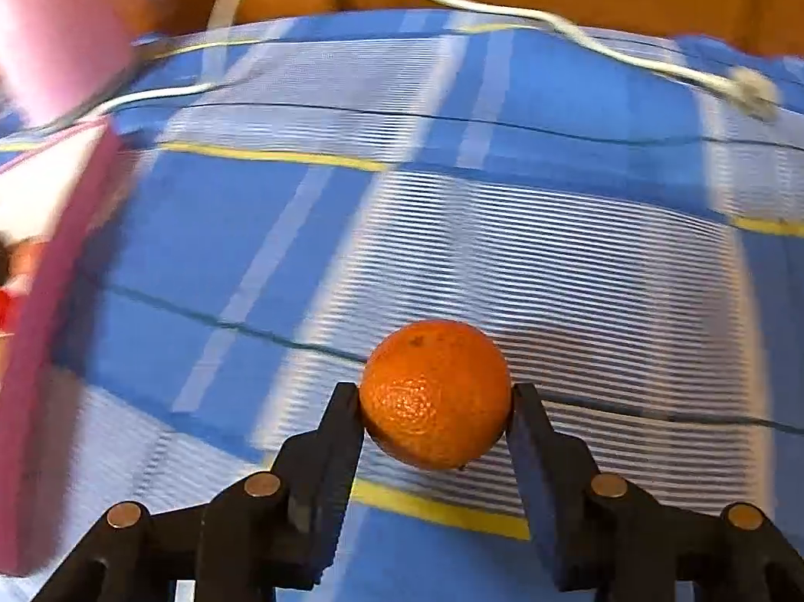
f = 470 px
Is the orange at (x=437, y=383) more than 1.8 centimeters wide, edge to edge? Answer yes or no.
Answer:
yes
depth from camera for the orange at (x=437, y=383)
I need it in centimeters.
Answer:
10.6
